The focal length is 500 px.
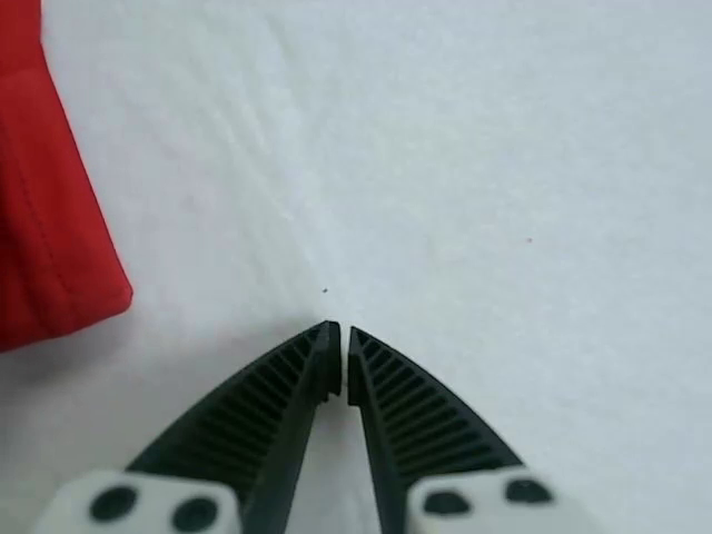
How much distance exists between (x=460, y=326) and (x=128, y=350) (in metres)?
0.086

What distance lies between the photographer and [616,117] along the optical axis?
14.5cm

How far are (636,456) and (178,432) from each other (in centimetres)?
11.8

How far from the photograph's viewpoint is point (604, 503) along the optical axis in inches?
5.27

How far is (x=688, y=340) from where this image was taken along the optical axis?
14.0 centimetres

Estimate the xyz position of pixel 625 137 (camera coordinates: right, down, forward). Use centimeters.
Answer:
(7.4, -3.7, 14.5)

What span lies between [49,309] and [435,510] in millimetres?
97

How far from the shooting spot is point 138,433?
0.126 meters

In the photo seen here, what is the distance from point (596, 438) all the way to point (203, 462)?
0.105 metres

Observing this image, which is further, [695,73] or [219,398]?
[695,73]

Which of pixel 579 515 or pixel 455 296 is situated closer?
pixel 579 515

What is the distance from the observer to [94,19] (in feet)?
0.442

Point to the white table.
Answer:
(501, 155)

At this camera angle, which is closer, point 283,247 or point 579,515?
point 579,515

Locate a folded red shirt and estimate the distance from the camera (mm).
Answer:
[45, 213], 118 mm

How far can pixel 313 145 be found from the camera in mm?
137

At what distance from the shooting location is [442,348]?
0.441 ft

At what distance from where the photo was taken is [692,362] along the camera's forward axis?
0.140 metres

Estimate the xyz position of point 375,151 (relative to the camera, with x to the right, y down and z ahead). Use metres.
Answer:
(0.002, -0.032, 0.138)
